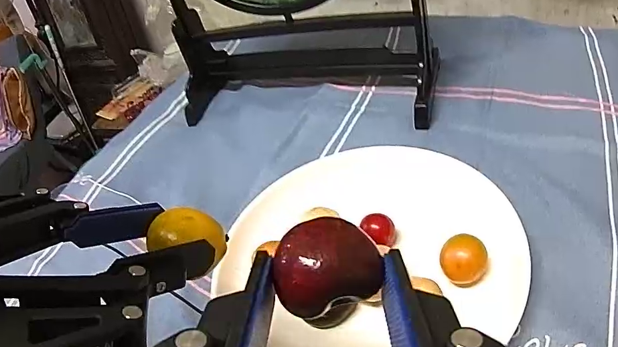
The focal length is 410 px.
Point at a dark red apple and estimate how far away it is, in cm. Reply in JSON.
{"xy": [327, 267], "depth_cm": 10.2}
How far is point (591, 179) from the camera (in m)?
0.329
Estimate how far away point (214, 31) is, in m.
0.560
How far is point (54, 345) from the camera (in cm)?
8.8
